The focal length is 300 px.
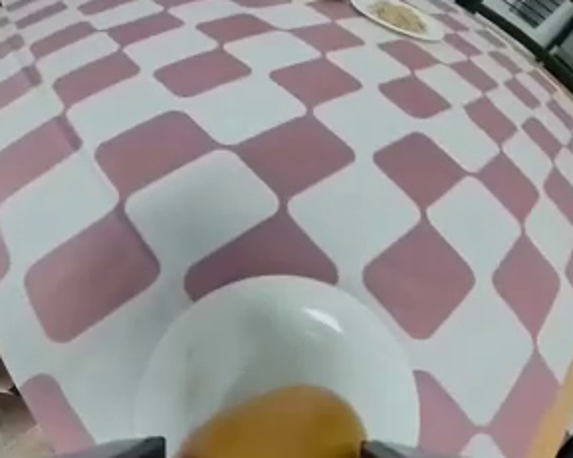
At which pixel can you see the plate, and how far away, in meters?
(294, 322), 0.169 meters

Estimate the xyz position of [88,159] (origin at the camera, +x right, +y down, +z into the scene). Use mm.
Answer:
(-154, -62, 211)

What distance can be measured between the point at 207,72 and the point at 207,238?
19.2cm

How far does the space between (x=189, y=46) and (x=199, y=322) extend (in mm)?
307

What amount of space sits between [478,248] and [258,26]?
1.144ft

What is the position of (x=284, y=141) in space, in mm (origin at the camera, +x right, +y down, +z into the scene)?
(-1, -72, 251)

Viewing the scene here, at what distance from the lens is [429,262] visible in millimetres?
218

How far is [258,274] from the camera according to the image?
187 mm

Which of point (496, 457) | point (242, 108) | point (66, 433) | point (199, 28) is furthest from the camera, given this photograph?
point (199, 28)

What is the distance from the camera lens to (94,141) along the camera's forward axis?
0.221 metres

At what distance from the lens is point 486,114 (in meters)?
0.354

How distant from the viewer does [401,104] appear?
315mm

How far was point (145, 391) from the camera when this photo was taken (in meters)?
0.130

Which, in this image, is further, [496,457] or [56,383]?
[496,457]

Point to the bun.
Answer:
(252, 457)

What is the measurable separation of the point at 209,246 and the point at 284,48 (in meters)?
0.265

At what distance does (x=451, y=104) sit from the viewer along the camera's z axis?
34.2 centimetres

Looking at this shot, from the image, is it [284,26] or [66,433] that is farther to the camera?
[284,26]

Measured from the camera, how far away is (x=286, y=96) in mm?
285
